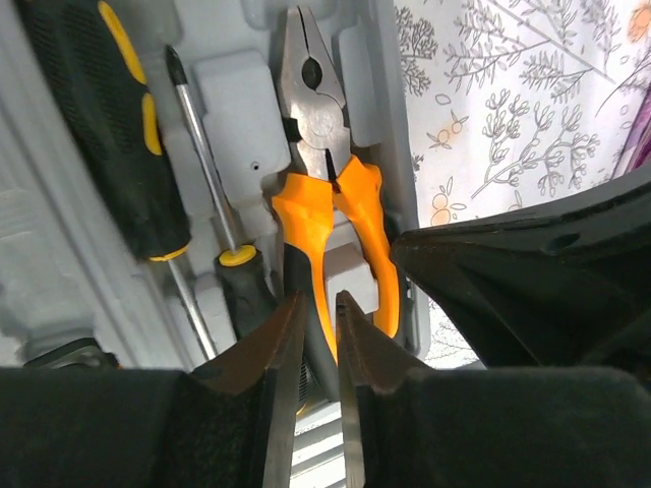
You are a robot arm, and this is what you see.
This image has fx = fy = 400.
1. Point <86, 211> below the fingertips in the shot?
no
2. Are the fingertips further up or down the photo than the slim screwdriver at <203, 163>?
down
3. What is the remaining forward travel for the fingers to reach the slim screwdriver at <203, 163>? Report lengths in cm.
3 cm
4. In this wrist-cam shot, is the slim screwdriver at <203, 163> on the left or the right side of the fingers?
left
